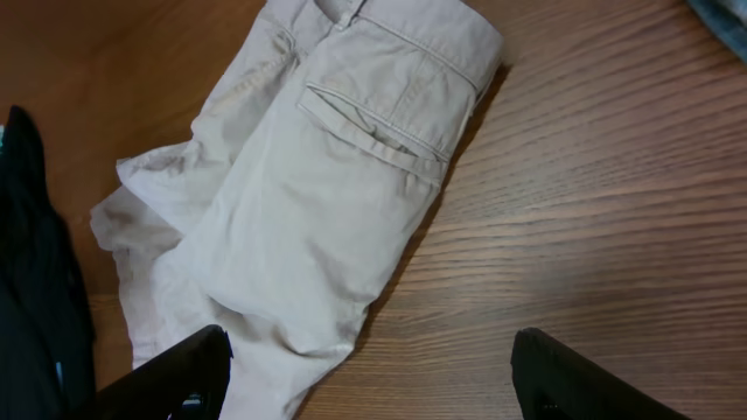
1. How far from the tips of my gripper is the cloth at pixel x=258, y=221 (cm)? Just the number.
23.4
